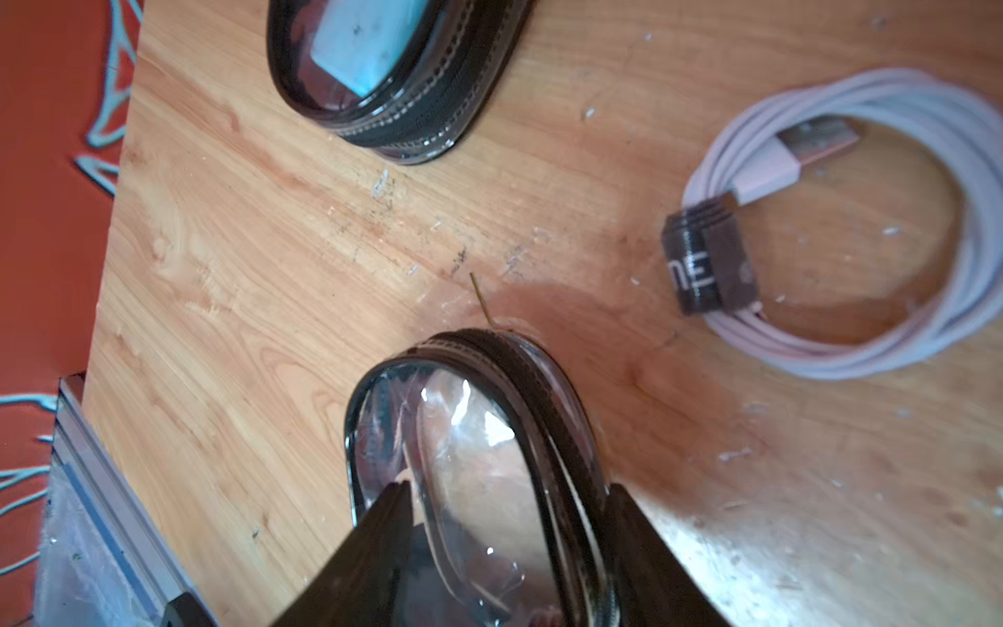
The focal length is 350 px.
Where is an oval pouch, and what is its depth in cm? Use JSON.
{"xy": [388, 70], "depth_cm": 9.6}
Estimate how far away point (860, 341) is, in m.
0.09
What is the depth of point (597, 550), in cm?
8.3
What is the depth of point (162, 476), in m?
0.23
